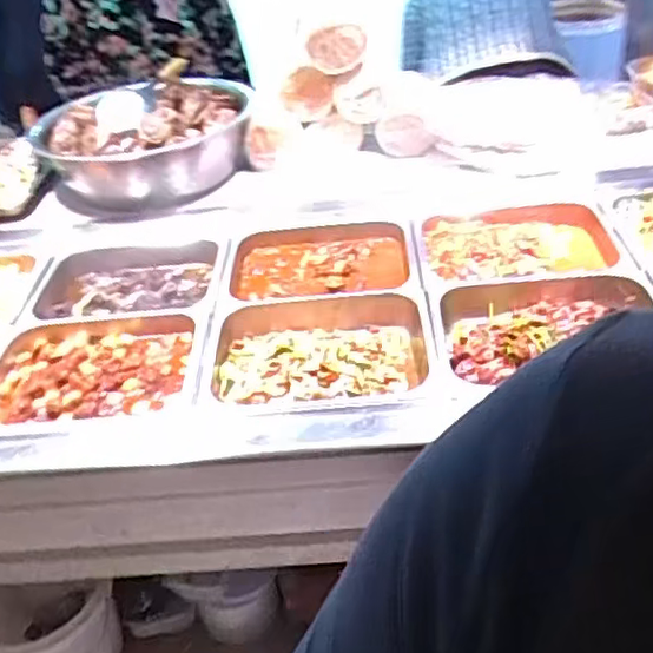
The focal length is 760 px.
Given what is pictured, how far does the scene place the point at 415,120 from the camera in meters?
1.556

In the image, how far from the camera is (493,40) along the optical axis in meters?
1.889

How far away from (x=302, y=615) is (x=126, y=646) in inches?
12.36

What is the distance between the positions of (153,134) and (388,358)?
0.669 meters

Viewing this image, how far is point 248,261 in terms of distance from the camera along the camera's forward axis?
1370 mm

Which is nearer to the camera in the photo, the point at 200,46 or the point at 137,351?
the point at 137,351

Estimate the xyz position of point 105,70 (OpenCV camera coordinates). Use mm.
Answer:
(-588, -681, 2013)

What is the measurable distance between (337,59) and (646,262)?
0.679 metres

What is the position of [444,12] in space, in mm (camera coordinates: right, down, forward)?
(308, -817, 1986)

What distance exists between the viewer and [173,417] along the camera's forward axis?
1.000 metres

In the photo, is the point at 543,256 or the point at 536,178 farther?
the point at 536,178

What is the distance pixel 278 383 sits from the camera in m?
1.053

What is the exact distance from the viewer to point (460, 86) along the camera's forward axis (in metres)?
1.692

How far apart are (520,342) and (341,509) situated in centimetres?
34.1

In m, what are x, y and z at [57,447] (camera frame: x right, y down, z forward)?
(-0.342, 0.154, 0.955)

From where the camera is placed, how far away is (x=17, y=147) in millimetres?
1581

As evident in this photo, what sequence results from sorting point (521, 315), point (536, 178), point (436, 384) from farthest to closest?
1. point (536, 178)
2. point (521, 315)
3. point (436, 384)

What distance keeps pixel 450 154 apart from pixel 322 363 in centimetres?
64.0

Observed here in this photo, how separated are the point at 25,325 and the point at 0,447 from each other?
324 millimetres

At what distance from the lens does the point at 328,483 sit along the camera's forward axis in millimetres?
940

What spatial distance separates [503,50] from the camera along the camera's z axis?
187.1 cm

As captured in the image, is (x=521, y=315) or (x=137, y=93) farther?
(x=137, y=93)

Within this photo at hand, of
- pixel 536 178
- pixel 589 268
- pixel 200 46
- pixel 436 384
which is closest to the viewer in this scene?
pixel 436 384
